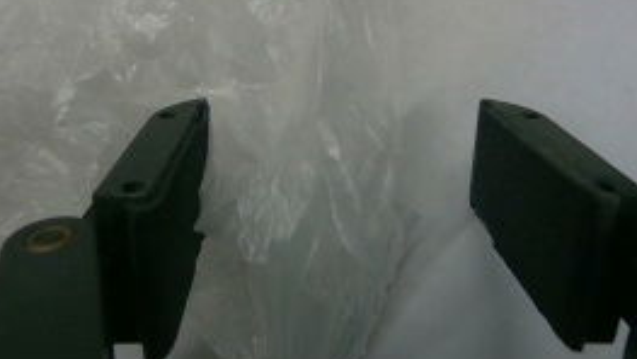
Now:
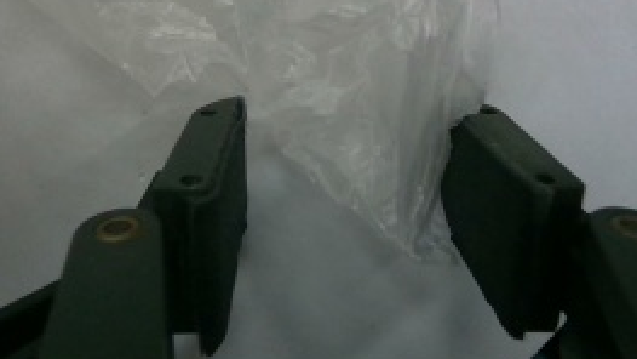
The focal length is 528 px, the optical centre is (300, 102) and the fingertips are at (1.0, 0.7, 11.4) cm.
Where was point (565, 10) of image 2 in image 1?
[565, 112]
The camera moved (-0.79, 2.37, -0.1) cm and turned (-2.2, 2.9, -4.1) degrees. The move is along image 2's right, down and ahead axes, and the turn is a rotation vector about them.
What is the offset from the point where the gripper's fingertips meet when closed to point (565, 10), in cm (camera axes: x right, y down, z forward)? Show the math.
Match in image 1: (565, 112)
Lens distortion: small
Without the rotation = (565, 112) rotated by (2.2, -2.9, 4.1) degrees = (532, 109)
Parallax in y = 109 - 10 = 99 px
Pixels from centre = 109 - 102 = 7 px
Depth = (focal length * move down - pixels from centre * move ahead) / parallax = (528 * 2.37 - 7 * (-0.1)) / 99 = (1251.36 - (-0.7)) / 99 = 1252.06 / 99 = 12.6 cm
Right of the camera = (x - centre x) * depth / focal length = (565 - 300) * 12.6 / 528 = 6.3 cm
Down from the camera = (y - centre y) * depth / focal length = (10 - 102) * 12.6 / 528 = -2.2 cm
Offset = (right, down, depth) - fingertips = (6.3, -2.2, 12.6) - (1.0, 0.7, 11.4) = (5.3, -2.9, 1.2) cm
Is that point where the fingertips would close? no
